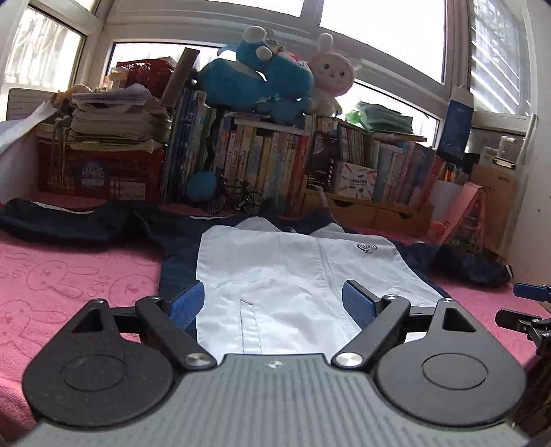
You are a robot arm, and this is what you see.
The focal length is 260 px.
Roughly how far is the pink rabbit plush seen at (332,74) from the spot at (334,86) in the actual scene, in cm? Round it. -> 4cm
Roughly how far is the jacket seen at (293,275) from the pink bunny-print cover seen at (69,275) in the actual scene, in cm? Round it. -> 32cm
Roughly how far is the spot at (294,283) from the spot at (427,341) in the actual scene, in cm? Round it. -> 30cm
Roughly how far is the spot at (180,112) from the blue plush toy seen at (255,79) in the actual scene, in cm? Round it. -> 20cm
Roughly how far is the spot at (215,276) from the spot at (416,195) in the actual scene, in cm? Round it. -> 75cm
Camera distance of the pink rabbit plush seen at (332,74), in cm? Round it. -> 66cm
Where along the depth axis is the jacket seen at (293,275), counting from the camera, in cm? Round it. -> 38cm
Estimate depth: the pink bunny-print cover seen at (69,275). I need it in cm. Round it. -> 25cm
